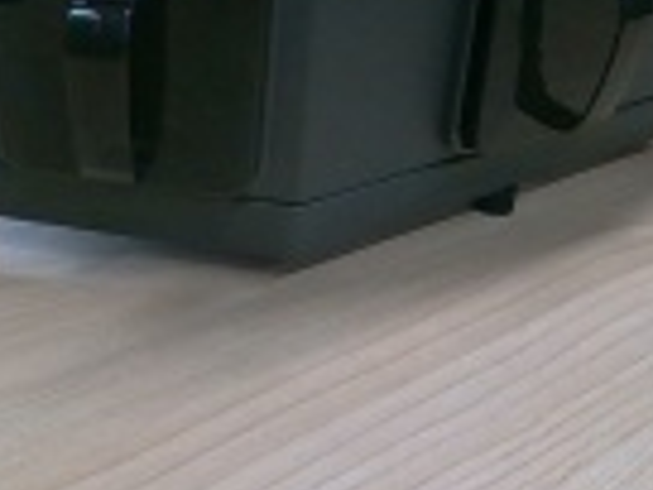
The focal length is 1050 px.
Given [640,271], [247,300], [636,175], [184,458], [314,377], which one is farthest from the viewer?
[636,175]

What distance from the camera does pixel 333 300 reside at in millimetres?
392

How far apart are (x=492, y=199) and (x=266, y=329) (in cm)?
14.0

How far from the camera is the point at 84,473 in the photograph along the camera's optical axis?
0.29 metres

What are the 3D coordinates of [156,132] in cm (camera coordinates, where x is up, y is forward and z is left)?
(3.7, 35.5, 5.7)

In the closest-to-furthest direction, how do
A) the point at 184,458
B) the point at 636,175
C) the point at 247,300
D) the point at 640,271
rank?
the point at 184,458 → the point at 247,300 → the point at 640,271 → the point at 636,175

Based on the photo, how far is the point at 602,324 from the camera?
39.3 centimetres

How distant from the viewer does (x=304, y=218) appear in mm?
392

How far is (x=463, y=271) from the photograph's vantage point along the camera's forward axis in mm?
421

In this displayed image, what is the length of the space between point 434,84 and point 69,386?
6.95 inches

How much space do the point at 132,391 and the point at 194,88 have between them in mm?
102

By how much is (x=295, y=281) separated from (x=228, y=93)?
0.08 meters

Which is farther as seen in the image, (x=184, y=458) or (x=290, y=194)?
(x=290, y=194)

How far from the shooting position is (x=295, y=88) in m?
0.36

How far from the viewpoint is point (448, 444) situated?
32.1 cm

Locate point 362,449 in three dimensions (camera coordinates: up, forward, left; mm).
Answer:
(-63, 316, -11)

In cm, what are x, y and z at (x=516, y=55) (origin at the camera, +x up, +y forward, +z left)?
(7.1, 40.9, -7.2)

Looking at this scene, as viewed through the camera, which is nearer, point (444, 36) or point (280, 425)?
point (280, 425)

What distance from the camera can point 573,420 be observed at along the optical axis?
338mm

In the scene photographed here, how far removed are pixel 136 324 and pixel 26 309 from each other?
40 millimetres

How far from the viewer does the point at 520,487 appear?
0.31 m

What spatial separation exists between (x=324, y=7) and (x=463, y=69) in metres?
0.08

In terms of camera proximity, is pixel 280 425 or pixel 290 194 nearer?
pixel 280 425
